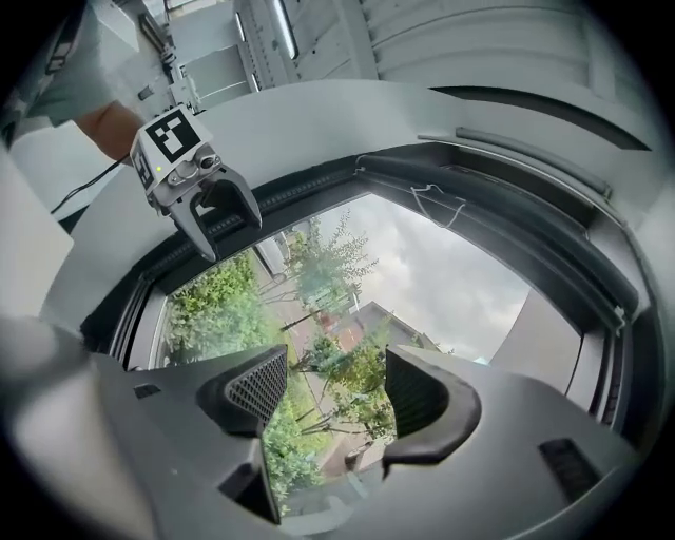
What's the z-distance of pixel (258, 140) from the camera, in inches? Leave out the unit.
12.6
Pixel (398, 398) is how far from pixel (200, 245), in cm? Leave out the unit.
24.7
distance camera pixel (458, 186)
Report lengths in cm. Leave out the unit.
22.7
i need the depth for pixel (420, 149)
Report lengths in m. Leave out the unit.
0.547
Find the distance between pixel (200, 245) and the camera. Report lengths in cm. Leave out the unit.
16.1
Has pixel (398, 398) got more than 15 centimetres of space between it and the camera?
No.
